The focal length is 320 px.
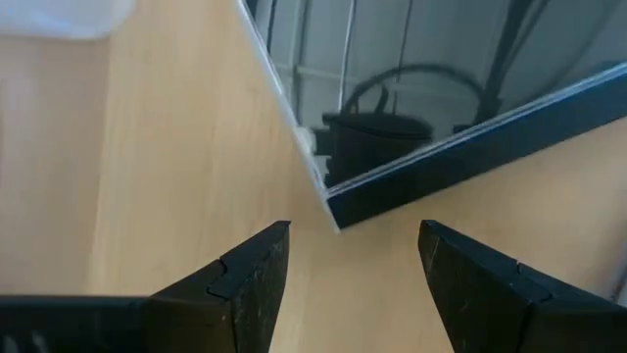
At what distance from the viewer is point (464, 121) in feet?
0.377

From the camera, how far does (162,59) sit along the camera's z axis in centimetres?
12.4

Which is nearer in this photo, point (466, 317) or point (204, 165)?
point (466, 317)

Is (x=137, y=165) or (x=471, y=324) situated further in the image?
(x=137, y=165)

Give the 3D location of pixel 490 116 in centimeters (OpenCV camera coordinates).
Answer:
(6.3, -2.3, 11.4)

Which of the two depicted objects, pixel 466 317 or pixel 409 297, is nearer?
pixel 466 317

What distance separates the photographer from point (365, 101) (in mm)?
118

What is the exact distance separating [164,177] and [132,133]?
22 millimetres

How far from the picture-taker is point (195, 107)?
12.5 cm

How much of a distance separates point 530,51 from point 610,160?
0.157 feet

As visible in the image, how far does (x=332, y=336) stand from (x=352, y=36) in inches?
4.61

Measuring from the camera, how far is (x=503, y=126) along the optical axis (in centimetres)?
11.4

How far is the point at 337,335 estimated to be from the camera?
128mm

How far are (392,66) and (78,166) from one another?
0.134 meters

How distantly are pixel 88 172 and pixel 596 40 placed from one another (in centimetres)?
19.8

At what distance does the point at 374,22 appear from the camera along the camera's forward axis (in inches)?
4.52

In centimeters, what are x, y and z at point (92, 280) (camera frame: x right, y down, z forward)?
(-9.7, 4.4, 13.7)

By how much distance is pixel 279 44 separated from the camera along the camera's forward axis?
0.391 ft

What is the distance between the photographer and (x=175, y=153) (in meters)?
0.127

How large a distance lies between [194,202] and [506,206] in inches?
4.75

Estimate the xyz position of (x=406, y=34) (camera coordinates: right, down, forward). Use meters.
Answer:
(0.033, -0.052, 0.114)
